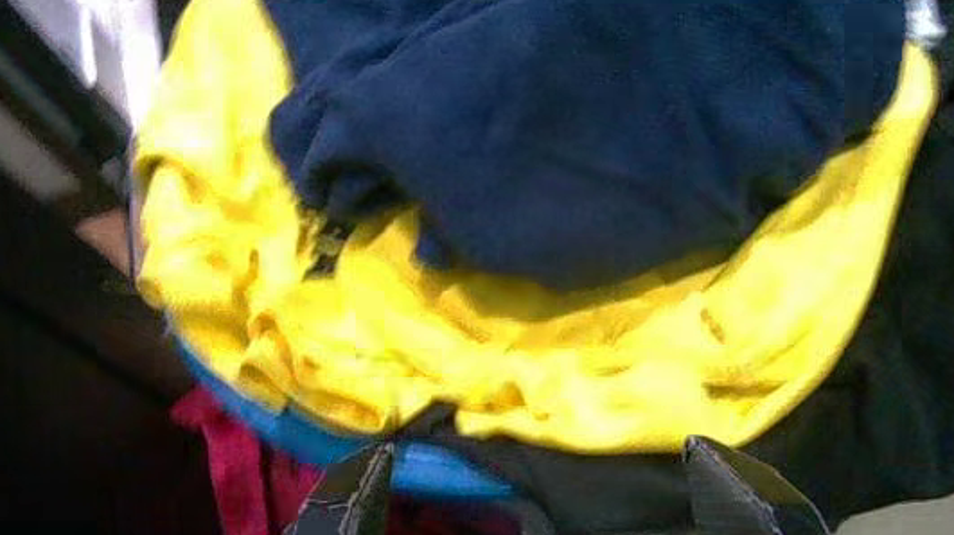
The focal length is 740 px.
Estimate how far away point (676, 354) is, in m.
0.196
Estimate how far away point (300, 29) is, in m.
0.268
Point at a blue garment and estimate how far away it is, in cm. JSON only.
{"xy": [591, 115], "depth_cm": 17.4}
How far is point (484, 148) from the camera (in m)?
0.188
